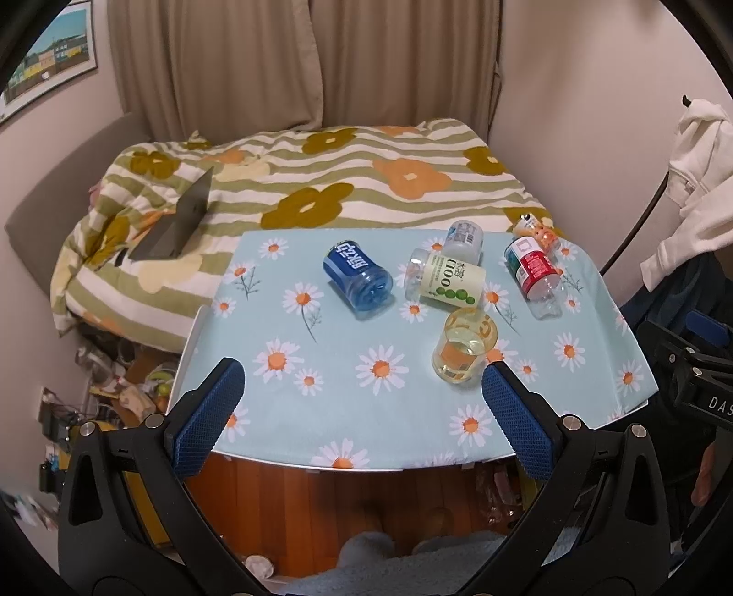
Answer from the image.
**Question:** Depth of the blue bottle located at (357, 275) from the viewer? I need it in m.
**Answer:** 0.361 meters.

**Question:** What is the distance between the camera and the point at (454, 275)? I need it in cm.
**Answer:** I'd estimate 36.1 centimeters.

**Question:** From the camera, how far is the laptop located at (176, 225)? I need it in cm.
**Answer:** Roughly 67.5 centimeters from the viewpoint.

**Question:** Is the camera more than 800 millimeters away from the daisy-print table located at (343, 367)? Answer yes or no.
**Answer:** No

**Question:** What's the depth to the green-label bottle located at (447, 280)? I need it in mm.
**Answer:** 362 millimeters or so.

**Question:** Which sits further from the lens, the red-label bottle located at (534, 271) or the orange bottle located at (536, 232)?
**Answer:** It's the orange bottle.

